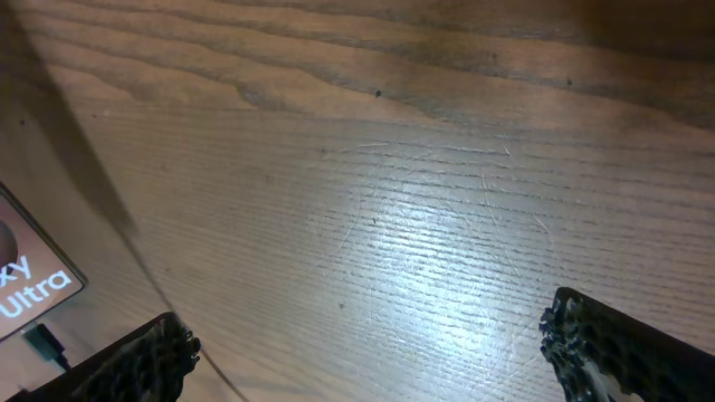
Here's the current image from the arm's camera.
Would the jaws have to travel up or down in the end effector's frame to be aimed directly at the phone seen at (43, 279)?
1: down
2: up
1
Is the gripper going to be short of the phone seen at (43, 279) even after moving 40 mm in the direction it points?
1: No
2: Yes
2
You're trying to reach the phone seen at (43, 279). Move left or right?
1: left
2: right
1
